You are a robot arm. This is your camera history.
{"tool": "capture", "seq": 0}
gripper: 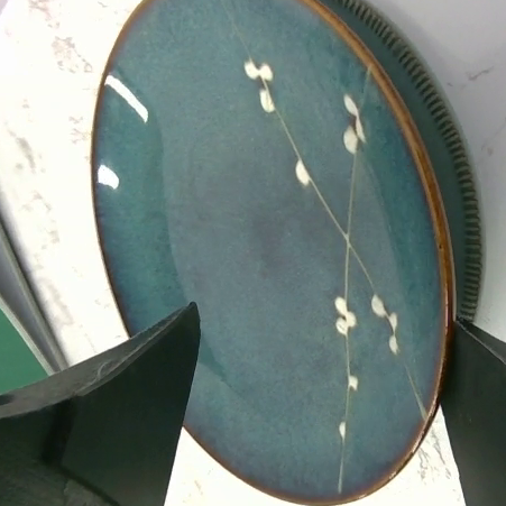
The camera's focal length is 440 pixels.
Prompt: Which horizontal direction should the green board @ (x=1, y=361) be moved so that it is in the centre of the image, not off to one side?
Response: right

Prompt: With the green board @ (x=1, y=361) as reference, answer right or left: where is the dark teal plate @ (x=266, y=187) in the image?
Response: right

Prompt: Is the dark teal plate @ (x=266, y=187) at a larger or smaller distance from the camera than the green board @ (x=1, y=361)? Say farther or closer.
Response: closer

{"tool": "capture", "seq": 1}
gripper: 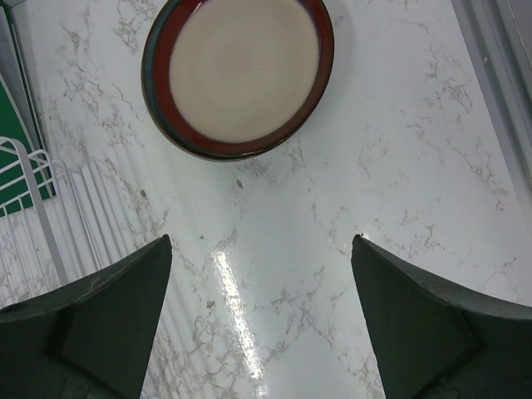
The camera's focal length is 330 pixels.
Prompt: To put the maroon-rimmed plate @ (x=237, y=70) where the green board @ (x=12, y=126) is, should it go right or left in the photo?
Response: left

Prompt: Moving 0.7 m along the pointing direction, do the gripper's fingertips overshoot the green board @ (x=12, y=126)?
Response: yes

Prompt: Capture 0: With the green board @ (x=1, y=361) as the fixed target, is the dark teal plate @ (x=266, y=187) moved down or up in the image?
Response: down

